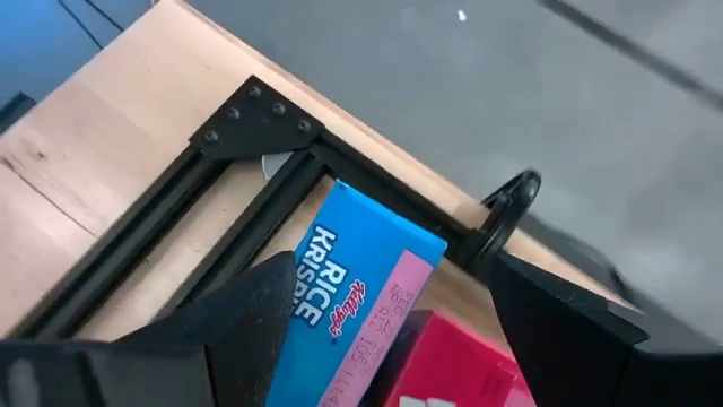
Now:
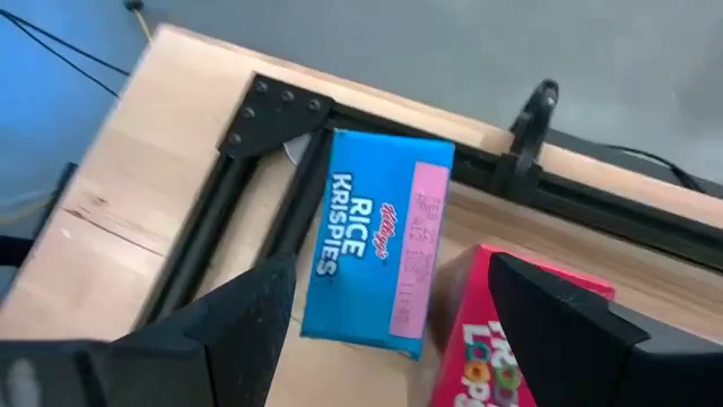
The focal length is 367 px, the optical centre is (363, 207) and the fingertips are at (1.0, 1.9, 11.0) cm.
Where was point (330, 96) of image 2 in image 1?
[321, 121]
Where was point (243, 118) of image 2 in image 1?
[226, 116]
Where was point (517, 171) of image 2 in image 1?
[484, 250]
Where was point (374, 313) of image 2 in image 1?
[305, 393]
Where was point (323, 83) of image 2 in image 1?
[316, 104]
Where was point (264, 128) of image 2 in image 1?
[246, 134]
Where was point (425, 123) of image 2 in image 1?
[404, 174]
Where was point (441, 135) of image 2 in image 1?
[417, 190]
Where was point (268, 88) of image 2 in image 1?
[261, 95]
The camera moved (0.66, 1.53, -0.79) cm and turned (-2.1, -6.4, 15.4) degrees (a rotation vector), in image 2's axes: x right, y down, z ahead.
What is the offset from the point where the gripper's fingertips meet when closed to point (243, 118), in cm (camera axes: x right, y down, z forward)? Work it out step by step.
Match in image 1: (226, 116)
Lens distortion: small
With the camera's turn undone = (226, 116) rotated by (2.1, 6.4, -15.4) degrees = (250, 139)
Disparity in y = 139 − 118 = 21 px
Pixels from centre = 139 − 207 = -68 px
Depth = (focal length × move down − pixels from centre × move ahead) ÷ disparity = (367 × 1.53 − (-68) × (-0.79)) ÷ 21 = (561.51 − 53.72) ÷ 21 = 507.79 ÷ 21 = 24.2 cm
Right of the camera = (x − centre x) × depth ÷ focal length = (243 − 363) × 24.2 ÷ 367 = -7.9 cm
Down from the camera = (y − centre y) × depth ÷ focal length = (118 − 207) × 24.2 ÷ 367 = -5.9 cm
Offset = (right, down, depth) − fingertips = (-7.9, -5.9, 24.2) − (1.0, 1.9, 11.0) = (-8.9, -7.8, 13.2) cm
Between the fingers? no
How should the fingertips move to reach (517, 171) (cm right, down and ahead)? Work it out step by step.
Match in image 1: (484, 250)
Lens distortion: small
With the camera's turn undone = (484, 250) rotated by (2.1, 6.4, -15.4) degrees = (536, 197)
Disparity in y = 197 − 171 = 26 px
Pixels from centre = 197 − 207 = -10 px
Depth = (focal length × move down − pixels from centre × move ahead) ÷ disparity = (367 × 1.53 − (-10) × (-0.79)) ÷ 26 = (561.51 − 7.9) ÷ 26 = 553.61 ÷ 26 = 21.3 cm
Right of the camera = (x − centre x) × depth ÷ focal length = (517 − 363) × 21.3 ÷ 367 = 8.9 cm
Down from the camera = (y − centre y) × depth ÷ focal length = (171 − 207) × 21.3 ÷ 367 = -2.1 cm
Offset = (right, down, depth) − fingertips = (8.9, -2.1, 21.3) − (1.0, 1.9, 11.0) = (7.9, -4.0, 10.3) cm
Between the fingers? no
